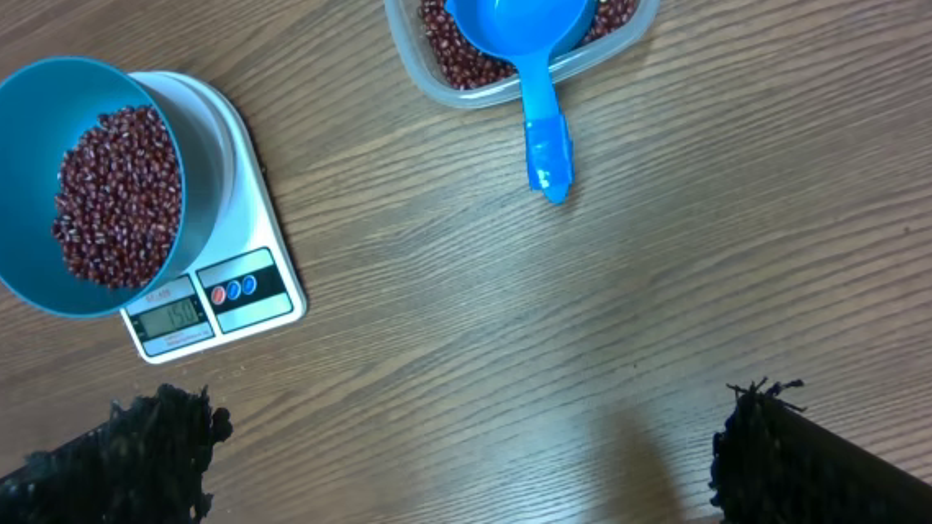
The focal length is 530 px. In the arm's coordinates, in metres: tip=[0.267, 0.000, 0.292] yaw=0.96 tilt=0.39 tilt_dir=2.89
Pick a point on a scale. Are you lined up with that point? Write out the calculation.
Scale: at (235, 297)
Where the gripper would land: (534, 249)
Gap right in the picture ≈ -0.232 m
Gap up in the picture ≈ -0.040 m
Picture right, in the arm's axes = (cos(yaw), sin(yaw)) = (cos(0.96), sin(0.96)) = (0.574, 0.819)
Picture up, in the arm's axes = (-sin(yaw), cos(yaw)) = (-0.819, 0.574)
Move = gap right × picture right + gap up × picture up = -0.232 × (0.574, 0.819) + (-0.040) × (-0.819, 0.574) = (-0.100, -0.213) m
Target = tip + move = (0.267, 0.000) + (-0.100, -0.213) = (0.167, -0.213) m
Length of the move = √((-0.100)² + (-0.213)²) = 0.235 m
Lined up (within 0.02 m)? 0.235 ≥ 0.02, so no
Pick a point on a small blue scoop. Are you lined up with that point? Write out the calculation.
Small blue scoop: at (521, 0)
Where the gripper would land: (534, 249)
Gap right in the picture ≈ -0.008 m
Gap up in the picture ≈ 0.169 m
Picture right, in the arm's axes = (cos(yaw), sin(yaw)) = (cos(0.96), sin(0.96)) = (0.574, 0.819)
Picture up, in the arm's axes = (-sin(yaw), cos(yaw)) = (-0.819, 0.574)
Move = gap right × picture right + gap up × picture up = -0.008 × (0.574, 0.819) + 0.169 × (-0.819, 0.574) = (-0.143, 0.090) m
Target = tip + move = (0.267, 0.000) + (-0.143, 0.090) = (0.124, 0.090) m
Length of the move = √((-0.143)² + 0.090²) = 0.169 m
Lined up (within 0.02 m)? 0.169 ≥ 0.02, so no
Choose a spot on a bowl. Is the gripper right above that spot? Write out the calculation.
Bowl: at (41, 108)
Where the gripper would land: (534, 249)
Gap right in the picture ≈ -0.339 m
Gap up in the picture ≈ 0.101 m
Picture right, in the arm's axes = (cos(yaw), sin(yaw)) = (cos(0.96), sin(0.96)) = (0.574, 0.819)
Picture up, in the arm's axes = (-sin(yaw), cos(yaw)) = (-0.819, 0.574)
Move = gap right × picture right + gap up × picture up = -0.339 × (0.574, 0.819) + 0.101 × (-0.819, 0.574) = (-0.277, -0.220) m
Target = tip + move = (0.267, 0.000) + (-0.277, -0.220) = (-0.010, -0.220) m
Length of the move = √((-0.277)² + (-0.220)²) = 0.354 m
Lined up (within 0.02 m)? 0.354 ≥ 0.02, so no
